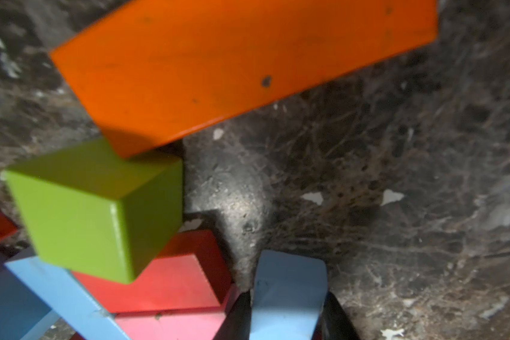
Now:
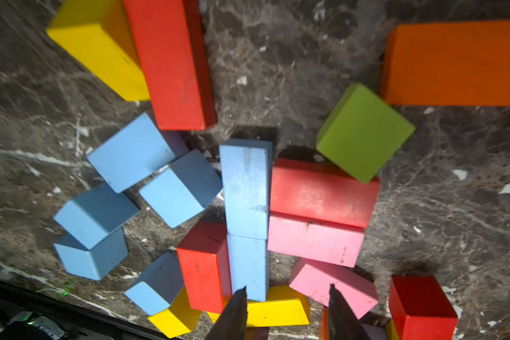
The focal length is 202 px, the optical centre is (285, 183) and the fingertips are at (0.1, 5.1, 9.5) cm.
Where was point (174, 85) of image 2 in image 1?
out of view
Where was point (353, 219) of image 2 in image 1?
[198, 300]
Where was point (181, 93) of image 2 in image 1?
out of view
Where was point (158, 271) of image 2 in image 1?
out of view
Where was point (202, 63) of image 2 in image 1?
out of view
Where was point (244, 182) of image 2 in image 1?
[58, 291]
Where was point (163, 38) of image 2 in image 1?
out of view
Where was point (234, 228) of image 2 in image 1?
[93, 338]
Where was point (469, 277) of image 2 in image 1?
[412, 313]
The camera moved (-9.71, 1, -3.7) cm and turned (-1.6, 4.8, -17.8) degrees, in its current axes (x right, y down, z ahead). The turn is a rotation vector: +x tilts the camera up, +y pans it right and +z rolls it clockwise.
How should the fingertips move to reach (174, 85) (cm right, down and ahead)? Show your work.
Match in image 1: out of view, so can't triangulate
Depth ≈ 10.4 cm
Right of the camera ≈ -5.7 cm
Down from the camera ≈ -4.7 cm
Offset = (right, down, depth) - fingertips = (-5.7, -4.7, 10.4) - (0.1, 5.1, 9.5) = (-5.8, -9.8, 0.9) cm
Between the fingers? no
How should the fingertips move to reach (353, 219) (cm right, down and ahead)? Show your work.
Match in image 1: (198, 300)
Lens distortion: small
With the camera's turn undone = (198, 300) rotated by (1.6, -4.8, 17.8) degrees = (146, 262)
Parallax in x = 146 - 353 = -207 px
Pixels from centre = 146 - 285 = -139 px
Depth = (focal length · move right - pixels from centre · move ahead) / parallax = (202 · (-9.71) - (-139) · (-3.7)) / (-207) = (-1961.42 - 514.3) / (-207) = -2475.72 / (-207) = 12.0 cm
Right of the camera = (x - centre x) · depth / focal length = (353 - 285) · 12.0 / 202 = 4.0 cm
Down from the camera = (y - centre y) · depth / focal length = (219 - 183) · 12.0 / 202 = 2.1 cm
Offset = (right, down, depth) - fingertips = (4.0, 2.1, 12.0) - (0.1, 5.1, 9.5) = (3.9, -3.0, 2.5) cm
Between the fingers? no
